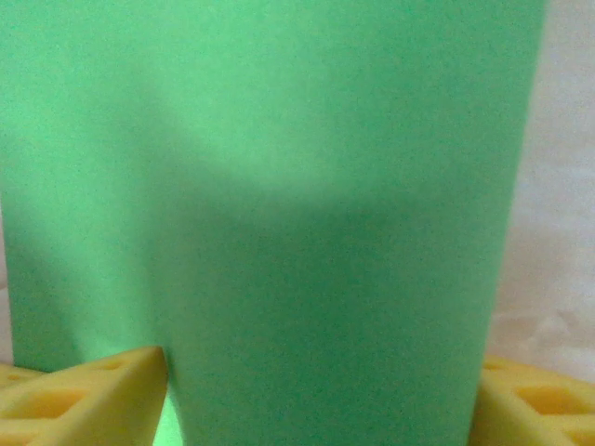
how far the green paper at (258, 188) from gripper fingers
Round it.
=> About 5 centimetres
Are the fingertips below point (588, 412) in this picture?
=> No
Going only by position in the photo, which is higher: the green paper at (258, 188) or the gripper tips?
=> The green paper at (258, 188)
